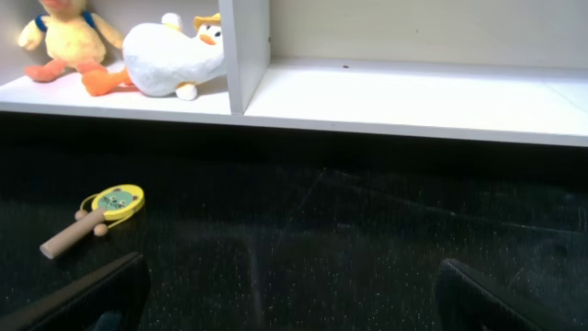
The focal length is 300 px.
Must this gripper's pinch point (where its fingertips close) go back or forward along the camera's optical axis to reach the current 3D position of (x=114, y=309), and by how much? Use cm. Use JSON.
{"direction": "back", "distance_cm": 2.0}

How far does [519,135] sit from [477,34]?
193 millimetres

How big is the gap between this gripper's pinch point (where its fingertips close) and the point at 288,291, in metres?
0.167

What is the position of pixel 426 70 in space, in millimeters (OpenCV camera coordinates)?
(186, -135, 413)

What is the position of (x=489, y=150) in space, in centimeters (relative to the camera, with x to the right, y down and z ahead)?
(27.7, -2.5, 42.1)

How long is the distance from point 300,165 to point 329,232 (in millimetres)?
116

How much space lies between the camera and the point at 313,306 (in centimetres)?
24.0

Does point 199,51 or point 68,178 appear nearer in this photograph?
point 199,51

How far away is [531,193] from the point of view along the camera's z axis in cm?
35.0

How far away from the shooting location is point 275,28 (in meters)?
0.429

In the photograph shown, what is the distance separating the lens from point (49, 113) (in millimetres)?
334

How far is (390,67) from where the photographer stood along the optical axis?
0.422m

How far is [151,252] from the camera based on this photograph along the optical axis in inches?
11.05

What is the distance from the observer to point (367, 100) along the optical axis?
1.106 feet

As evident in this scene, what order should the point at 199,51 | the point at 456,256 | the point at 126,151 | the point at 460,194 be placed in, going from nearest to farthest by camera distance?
1. the point at 456,256
2. the point at 199,51
3. the point at 460,194
4. the point at 126,151

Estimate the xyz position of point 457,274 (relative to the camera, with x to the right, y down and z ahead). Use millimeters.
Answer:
(48, 31, 87)

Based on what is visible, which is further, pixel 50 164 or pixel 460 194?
pixel 50 164

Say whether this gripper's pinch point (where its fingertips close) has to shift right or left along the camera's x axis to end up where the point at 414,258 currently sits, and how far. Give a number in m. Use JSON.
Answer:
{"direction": "right", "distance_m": 0.113}

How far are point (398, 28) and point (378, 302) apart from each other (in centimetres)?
35.6

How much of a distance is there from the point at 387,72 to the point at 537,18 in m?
0.203

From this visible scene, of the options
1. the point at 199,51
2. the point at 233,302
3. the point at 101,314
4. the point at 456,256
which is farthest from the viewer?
the point at 199,51

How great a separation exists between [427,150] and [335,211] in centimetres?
18.7

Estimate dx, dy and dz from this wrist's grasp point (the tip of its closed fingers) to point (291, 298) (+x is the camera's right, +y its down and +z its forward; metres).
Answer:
(-0.001, 0.076, 0.146)

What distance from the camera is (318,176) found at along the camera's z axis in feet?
1.217

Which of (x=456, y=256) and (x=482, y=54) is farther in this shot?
(x=482, y=54)

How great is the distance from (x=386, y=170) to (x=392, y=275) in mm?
153

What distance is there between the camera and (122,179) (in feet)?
1.199
